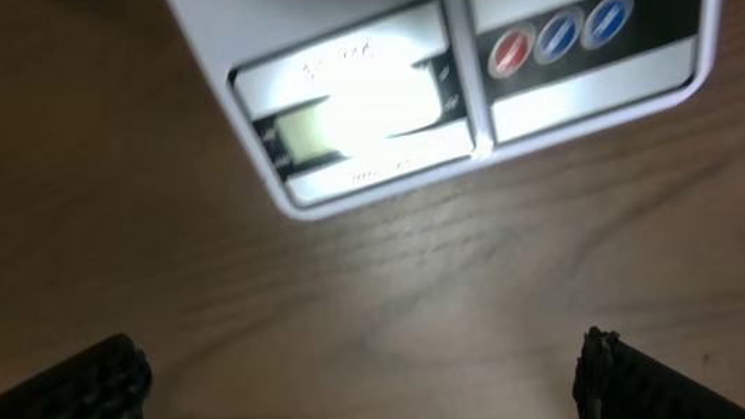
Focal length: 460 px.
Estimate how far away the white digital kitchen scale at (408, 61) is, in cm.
14.9
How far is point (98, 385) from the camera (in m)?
0.080
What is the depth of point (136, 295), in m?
0.205
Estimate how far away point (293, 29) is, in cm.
13.3
